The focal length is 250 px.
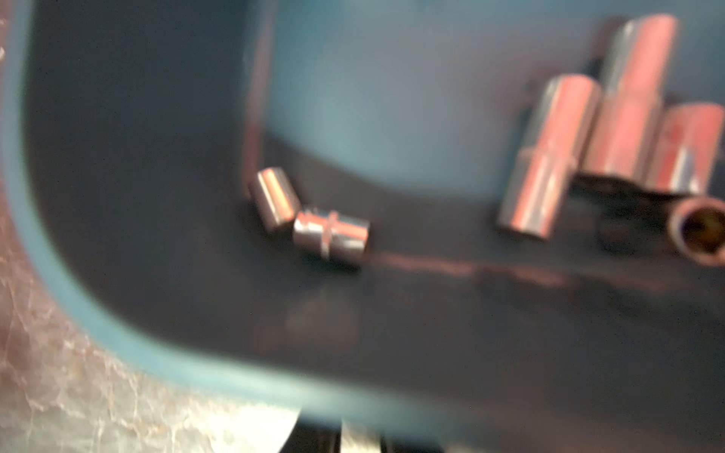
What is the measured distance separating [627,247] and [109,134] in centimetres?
15.4

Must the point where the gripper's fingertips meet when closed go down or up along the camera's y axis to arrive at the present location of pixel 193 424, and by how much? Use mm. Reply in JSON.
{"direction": "down", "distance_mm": 31}

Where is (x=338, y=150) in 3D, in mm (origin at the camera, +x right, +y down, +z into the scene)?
(-8, -27, 104)

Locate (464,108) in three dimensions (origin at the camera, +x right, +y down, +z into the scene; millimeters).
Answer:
(41, -40, 98)

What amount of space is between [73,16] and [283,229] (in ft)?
0.221

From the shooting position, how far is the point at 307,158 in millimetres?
105

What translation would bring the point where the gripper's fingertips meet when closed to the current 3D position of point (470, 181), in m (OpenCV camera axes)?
(0.042, -0.065, 0.000)

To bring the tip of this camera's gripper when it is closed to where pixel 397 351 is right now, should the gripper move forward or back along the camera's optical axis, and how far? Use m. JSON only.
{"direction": "back", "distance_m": 0.051}

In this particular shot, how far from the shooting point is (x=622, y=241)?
0.283ft

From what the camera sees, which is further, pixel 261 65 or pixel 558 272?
pixel 261 65

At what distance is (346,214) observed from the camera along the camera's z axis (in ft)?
0.332

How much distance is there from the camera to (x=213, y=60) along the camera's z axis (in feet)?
0.297

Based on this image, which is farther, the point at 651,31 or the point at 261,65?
the point at 261,65

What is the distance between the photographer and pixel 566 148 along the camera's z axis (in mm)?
79

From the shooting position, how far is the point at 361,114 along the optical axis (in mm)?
103

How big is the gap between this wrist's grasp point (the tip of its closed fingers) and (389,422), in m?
0.067

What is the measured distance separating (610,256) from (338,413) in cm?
10.4

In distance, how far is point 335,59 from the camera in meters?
0.106

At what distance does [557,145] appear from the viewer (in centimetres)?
7.9

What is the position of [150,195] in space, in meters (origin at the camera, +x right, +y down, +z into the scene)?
(-0.053, -0.006, 0.065)

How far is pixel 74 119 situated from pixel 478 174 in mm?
113

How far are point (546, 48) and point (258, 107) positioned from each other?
114 millimetres

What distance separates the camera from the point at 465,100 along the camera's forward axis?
98 mm

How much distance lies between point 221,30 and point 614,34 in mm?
142
